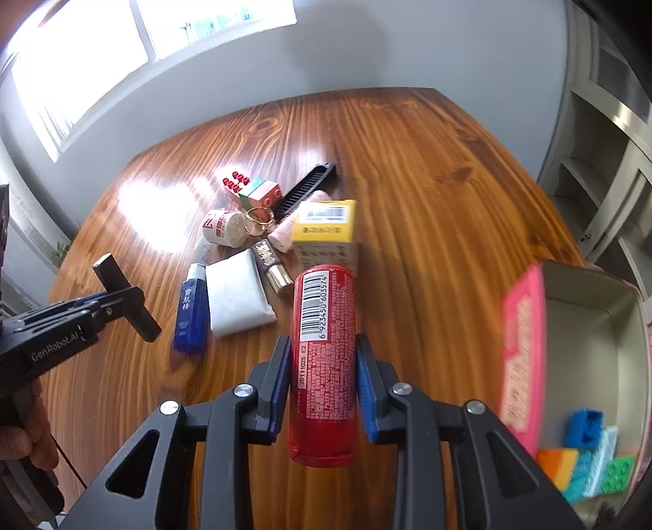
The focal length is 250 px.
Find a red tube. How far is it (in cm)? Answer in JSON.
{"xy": [322, 396], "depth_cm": 9.0}
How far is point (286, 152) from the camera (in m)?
0.352
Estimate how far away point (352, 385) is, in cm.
9.6
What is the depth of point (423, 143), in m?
0.319
